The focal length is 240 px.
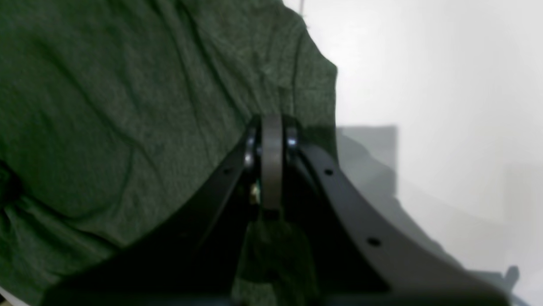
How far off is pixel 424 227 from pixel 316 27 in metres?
0.104

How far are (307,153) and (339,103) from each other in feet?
0.108

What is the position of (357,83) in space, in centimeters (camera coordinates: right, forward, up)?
(3.8, 10.6, 3.0)

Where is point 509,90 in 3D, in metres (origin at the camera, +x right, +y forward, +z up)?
(0.094, 0.092, 0.025)

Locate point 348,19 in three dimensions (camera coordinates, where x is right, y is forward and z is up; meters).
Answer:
(0.032, 0.101, 0.056)

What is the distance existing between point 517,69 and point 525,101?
13 millimetres

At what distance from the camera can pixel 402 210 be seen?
0.372 ft

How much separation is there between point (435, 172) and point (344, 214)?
0.069 m

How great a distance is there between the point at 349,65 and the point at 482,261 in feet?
0.359

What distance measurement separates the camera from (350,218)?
62mm

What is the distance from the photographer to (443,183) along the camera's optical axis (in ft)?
0.348

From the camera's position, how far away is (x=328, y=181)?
7.7cm

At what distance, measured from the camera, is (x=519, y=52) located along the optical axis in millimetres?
89

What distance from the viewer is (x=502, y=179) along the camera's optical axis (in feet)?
0.326

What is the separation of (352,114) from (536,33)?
72 millimetres

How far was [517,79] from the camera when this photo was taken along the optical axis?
3.58 inches

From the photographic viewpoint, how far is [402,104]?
0.103 m

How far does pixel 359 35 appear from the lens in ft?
0.332
